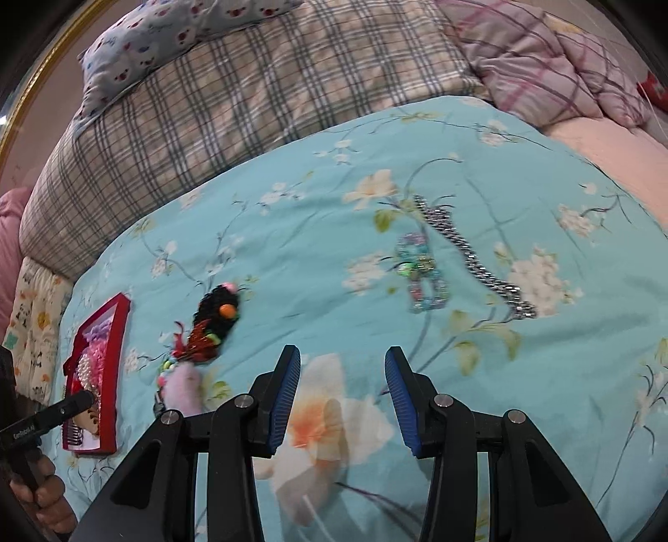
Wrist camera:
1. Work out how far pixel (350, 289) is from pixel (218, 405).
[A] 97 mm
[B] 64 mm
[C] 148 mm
[C] 148 mm
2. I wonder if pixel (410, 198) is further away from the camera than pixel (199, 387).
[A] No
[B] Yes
[B] Yes
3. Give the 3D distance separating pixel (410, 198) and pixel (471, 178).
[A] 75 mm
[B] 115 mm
[A] 75 mm
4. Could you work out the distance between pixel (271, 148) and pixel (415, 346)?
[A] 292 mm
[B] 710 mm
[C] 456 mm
[C] 456 mm
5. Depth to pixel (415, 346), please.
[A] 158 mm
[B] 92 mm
[A] 158 mm
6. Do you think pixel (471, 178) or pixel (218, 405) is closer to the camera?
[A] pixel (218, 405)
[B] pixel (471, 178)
[A] pixel (218, 405)
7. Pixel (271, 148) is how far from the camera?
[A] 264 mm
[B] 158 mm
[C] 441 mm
[C] 441 mm
